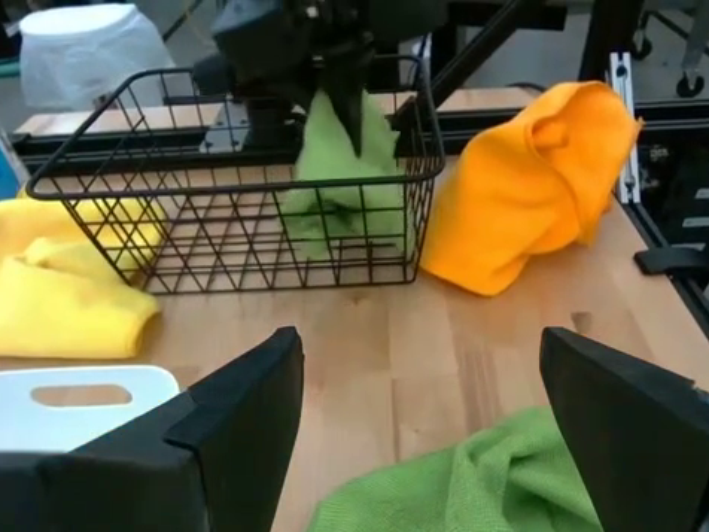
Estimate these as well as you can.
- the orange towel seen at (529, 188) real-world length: 19.0 centimeters
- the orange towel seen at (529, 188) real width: 12.8 centimeters
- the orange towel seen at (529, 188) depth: 36.3 centimeters
